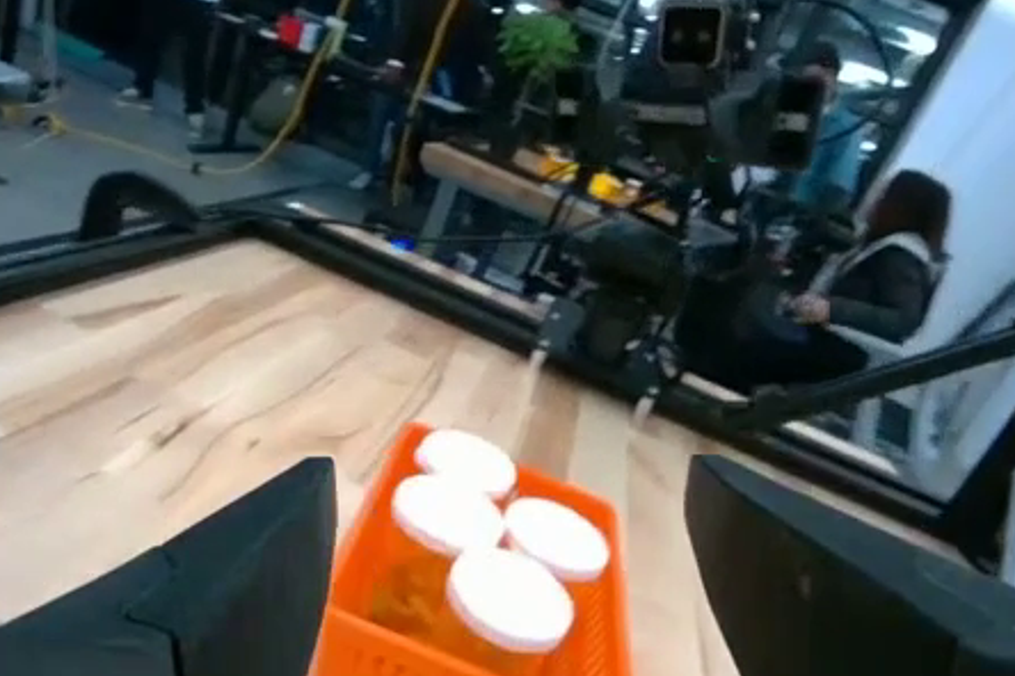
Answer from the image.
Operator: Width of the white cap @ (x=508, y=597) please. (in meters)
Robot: 0.044
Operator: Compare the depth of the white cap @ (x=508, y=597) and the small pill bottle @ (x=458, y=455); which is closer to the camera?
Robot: white cap
